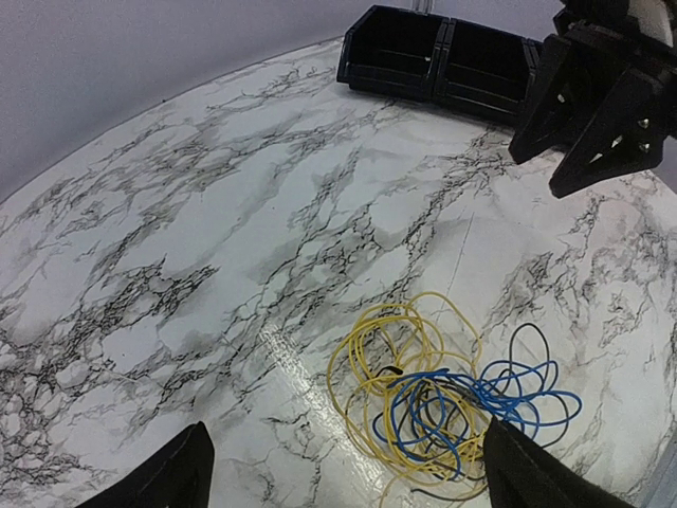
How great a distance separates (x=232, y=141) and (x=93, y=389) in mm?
299

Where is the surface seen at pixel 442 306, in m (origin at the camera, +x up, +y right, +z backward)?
(-0.036, 0.077, -0.276)

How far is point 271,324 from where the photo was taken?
0.267 m

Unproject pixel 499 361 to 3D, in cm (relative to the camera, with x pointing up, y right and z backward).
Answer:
(-7.7, 11.9, -25.0)

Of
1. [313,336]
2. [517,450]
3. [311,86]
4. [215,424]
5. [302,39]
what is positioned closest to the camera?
[517,450]

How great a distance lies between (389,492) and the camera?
201mm

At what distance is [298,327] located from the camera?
0.872ft

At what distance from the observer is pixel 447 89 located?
0.383 meters

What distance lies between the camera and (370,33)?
0.452 meters

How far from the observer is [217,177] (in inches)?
13.88

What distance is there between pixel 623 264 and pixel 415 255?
0.764 feet

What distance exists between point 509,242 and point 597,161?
0.156m

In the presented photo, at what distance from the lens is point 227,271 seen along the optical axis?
11.47 inches

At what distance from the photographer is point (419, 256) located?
30.0 centimetres

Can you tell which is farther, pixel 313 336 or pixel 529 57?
pixel 529 57

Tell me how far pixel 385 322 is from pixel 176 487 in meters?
0.212

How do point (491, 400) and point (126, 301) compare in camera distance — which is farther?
point (126, 301)
